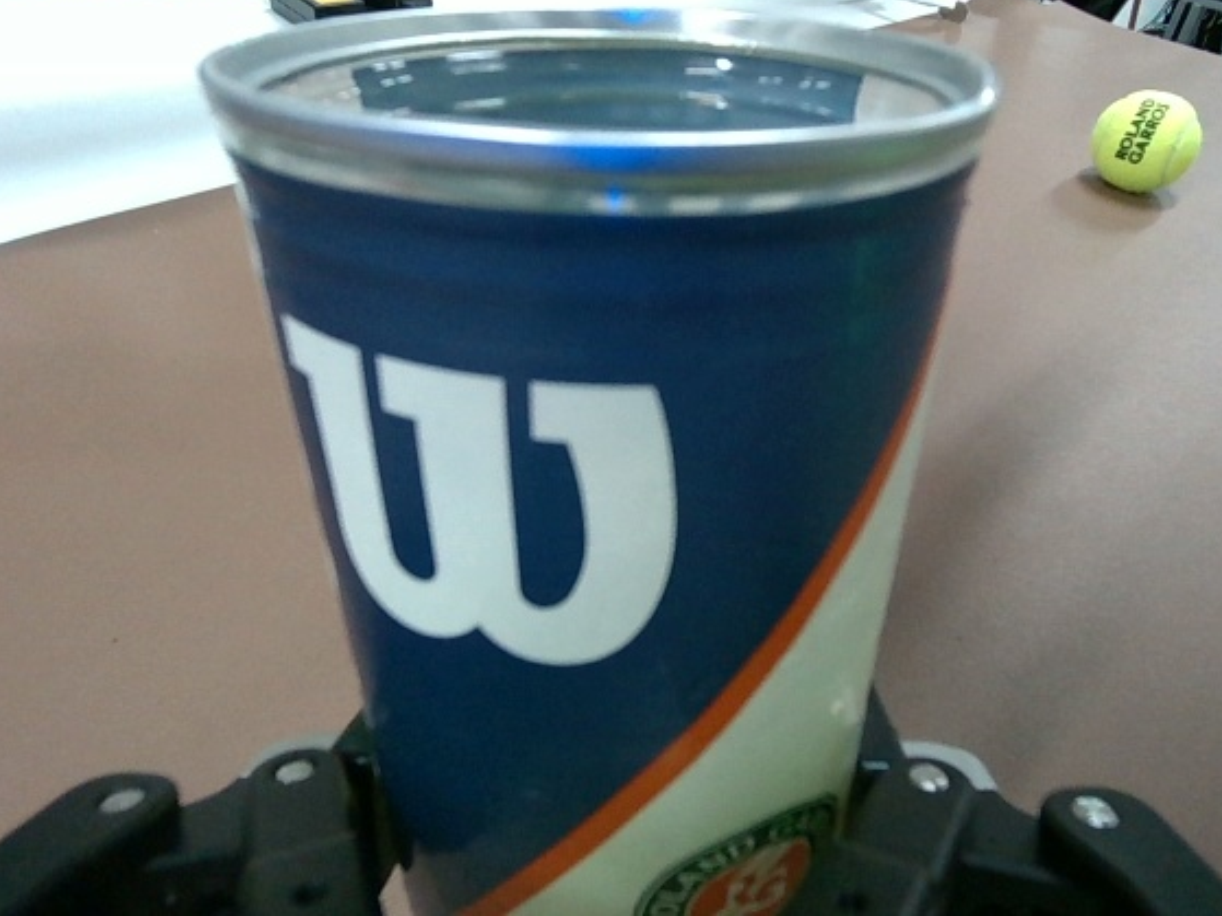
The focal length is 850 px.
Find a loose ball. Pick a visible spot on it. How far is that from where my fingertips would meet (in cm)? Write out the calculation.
Where the fingertips would meet: at (635, 721), depth ≈ 16.4 cm
Loose ball: at (1148, 136), depth ≈ 57.2 cm
Forward = object depth - fingertip depth = 57.2 - 16.4 = 40.8 cm
Right of the fingertips ≈ 32.3 cm
Down from the fingertips ≈ -24.2 cm
Total distance = sqrt(forward^2 + right^2 + down^2) = sqrt(40.8^2 + 32.3^2 + (-24.2)^2) = 57.4 cm
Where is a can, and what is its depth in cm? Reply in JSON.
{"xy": [617, 458], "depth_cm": 7.5}
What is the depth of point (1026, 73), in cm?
79.3
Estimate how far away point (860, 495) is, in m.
0.086
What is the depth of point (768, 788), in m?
0.098
